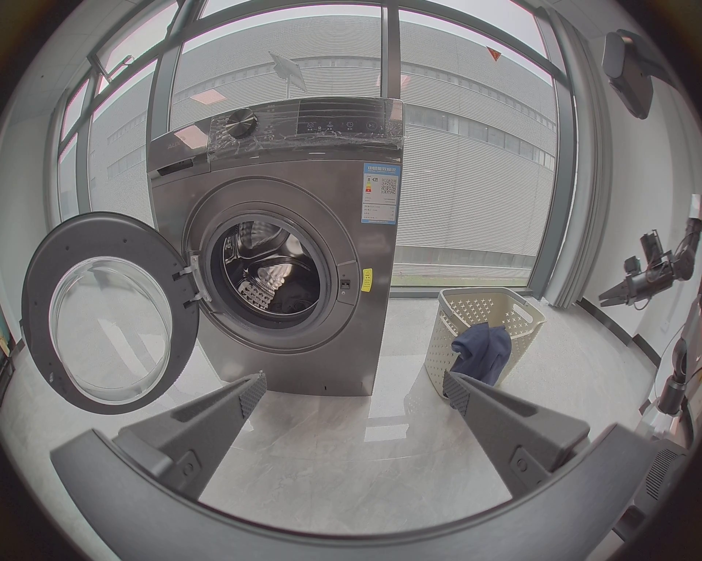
Operator: i need the depth for pixel (470, 262)
Round it. Spell it out.
Robot: One hundred twenty-six centimetres
Operator: Estimate the depth separation of pixel (493, 262) relative to pixel (336, 203). Round it. Spell it out.
Robot: Ninety-two centimetres
Operator: If I drew a straight line from pixel (336, 203) to pixel (493, 243), how long would it be? Round it. Spell it out.
Robot: One hundred thirty-nine centimetres
Operator: Kindly provide the distance between pixel (493, 262) and pixel (226, 329). Round it. Spell it out.
Robot: One hundred sixty-nine centimetres
Operator: How far away does pixel (214, 304) sit from the point where this was shot? Round it. Spell it out.
Robot: Forty-five centimetres
Operator: How far away does pixel (493, 243) sit from the point where this was shot? Round it. Spell it out.
Robot: One hundred nineteen centimetres
Operator: how far away is pixel (353, 346) from the camera in this shot
Round it. Spell it out.
Robot: Forty-nine centimetres
Operator: If I'm looking through this camera, how far away is pixel (226, 329)? Round it. Spell it out.
Robot: Forty-nine centimetres
